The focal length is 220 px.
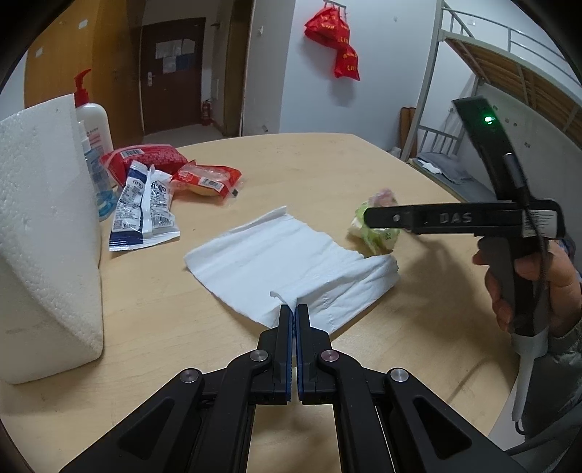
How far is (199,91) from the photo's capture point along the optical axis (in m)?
2.772

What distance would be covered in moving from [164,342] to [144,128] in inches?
162.39

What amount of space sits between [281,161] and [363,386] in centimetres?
34.1

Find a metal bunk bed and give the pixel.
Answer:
[509, 84]

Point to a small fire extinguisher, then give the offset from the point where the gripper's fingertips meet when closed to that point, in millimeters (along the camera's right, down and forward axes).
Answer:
(206, 113), offset (-1412, -2350, 2852)

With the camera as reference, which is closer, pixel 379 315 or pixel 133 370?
pixel 133 370

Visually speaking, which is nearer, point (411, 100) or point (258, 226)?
point (258, 226)

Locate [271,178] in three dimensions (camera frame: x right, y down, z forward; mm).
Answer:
(-28, -103, 296)

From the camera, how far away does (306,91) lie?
1.300 m

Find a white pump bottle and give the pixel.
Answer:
[95,126]

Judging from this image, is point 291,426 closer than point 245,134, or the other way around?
point 291,426

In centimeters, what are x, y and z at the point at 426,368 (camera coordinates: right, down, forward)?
(10.1, 8.6, 13.0)

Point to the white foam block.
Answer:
(44, 233)

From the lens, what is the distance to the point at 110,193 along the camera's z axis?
0.209m

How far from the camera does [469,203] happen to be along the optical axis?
0.106 m

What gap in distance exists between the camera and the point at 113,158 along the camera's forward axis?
0.196m

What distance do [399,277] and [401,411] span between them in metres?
0.153

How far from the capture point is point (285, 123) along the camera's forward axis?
1.430m

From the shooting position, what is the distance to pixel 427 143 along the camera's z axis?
5.035 ft

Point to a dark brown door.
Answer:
[171, 76]

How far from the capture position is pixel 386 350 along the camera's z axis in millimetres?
141

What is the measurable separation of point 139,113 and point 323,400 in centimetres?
393.8
